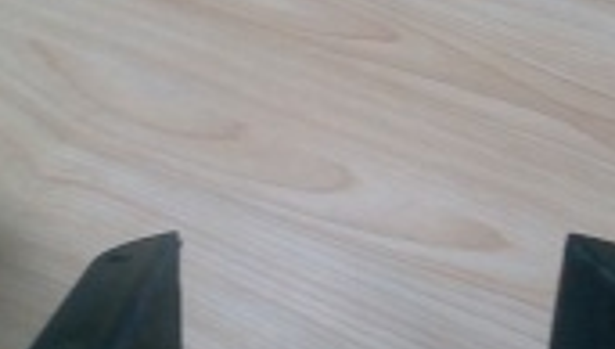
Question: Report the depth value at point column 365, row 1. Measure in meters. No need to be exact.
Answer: 0.30

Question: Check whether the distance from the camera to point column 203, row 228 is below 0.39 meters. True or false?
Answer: True

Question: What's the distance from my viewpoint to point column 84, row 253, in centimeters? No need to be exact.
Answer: 24

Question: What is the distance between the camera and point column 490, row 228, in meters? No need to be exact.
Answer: 0.23

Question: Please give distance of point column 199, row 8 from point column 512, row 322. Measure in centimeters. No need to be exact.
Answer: 17

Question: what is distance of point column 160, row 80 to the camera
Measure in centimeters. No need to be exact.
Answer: 28

